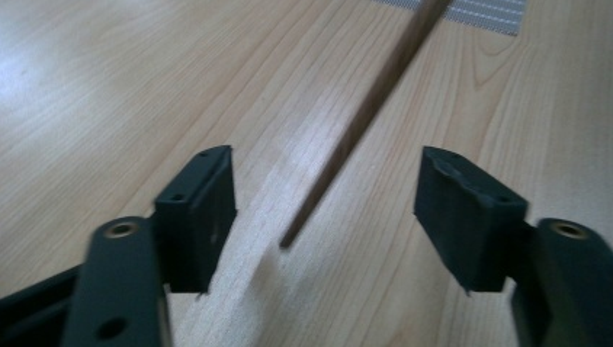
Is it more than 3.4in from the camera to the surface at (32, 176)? yes
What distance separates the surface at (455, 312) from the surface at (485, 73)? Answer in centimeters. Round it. ~14cm
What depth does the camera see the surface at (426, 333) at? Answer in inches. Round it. The depth is 5in.
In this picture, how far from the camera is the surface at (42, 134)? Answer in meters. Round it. Roughly 0.17m from the viewpoint.
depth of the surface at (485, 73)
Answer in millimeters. 181mm or so.
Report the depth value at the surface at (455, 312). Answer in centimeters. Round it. 12cm or so.
